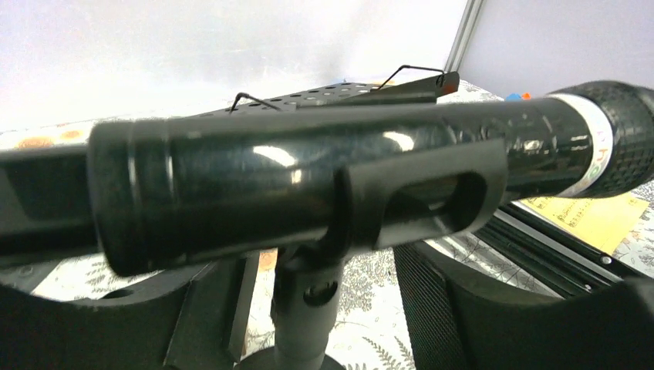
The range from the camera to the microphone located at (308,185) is 0.066 m.
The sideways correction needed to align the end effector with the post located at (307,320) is 0.005 m left.
